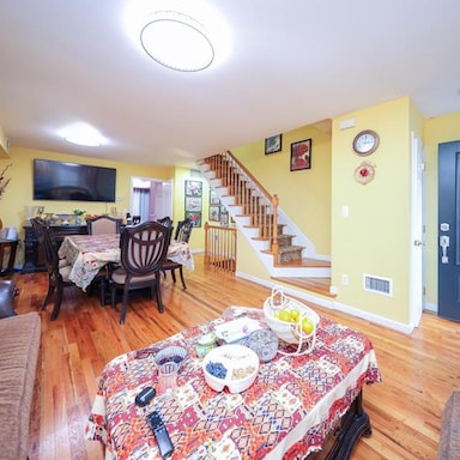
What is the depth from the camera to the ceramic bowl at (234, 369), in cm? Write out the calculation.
Opposite edges: (202, 366), (259, 366)
Physical size parallel to the image plane ≈ 22.5 cm
Apparent size = 259 - 202 = 57 px
Focal length ≈ 250 px
Depth = focal length × physical size / apparent size = 250 × 22.5 / 57 = 98.7 cm
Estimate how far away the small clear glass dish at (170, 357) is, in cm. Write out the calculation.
Opposite edges: (153, 357), (187, 357)
Physical size parallel to the image plane ≈ 14.6 cm
Apparent size = 187 - 153 = 34 px
Depth = focal length × physical size / apparent size = 250 × 14.6 / 34 = 107.4 cm
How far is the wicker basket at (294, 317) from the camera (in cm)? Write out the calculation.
Opposite edges: (281, 290), (281, 353)
Physical size parallel to the image plane ≈ 31.3 cm
Apparent size = 353 - 290 = 63 px
Depth = focal length × physical size / apparent size = 250 × 31.3 / 63 = 124.2 cm
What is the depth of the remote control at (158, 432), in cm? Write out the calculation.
Opposite edges: (151, 411), (169, 456)
Physical size parallel to the image plane ≈ 14.2 cm
Apparent size = √((169 - 151)² + (456 - 411)²) = 48 px
Depth = focal length × physical size / apparent size = 250 × 14.2 / 48 = 74.0 cm
